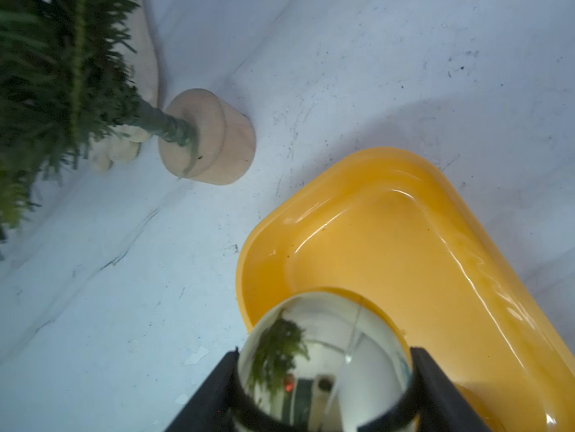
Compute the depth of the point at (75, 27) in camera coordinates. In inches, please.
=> 5.3 inches.
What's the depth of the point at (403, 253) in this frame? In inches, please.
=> 8.5 inches.
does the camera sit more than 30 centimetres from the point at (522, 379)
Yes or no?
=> No.
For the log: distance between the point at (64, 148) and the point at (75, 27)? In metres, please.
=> 0.052 metres.
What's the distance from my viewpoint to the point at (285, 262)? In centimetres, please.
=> 25.3 centimetres.
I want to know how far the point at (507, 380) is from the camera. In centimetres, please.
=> 18.0 centimetres.
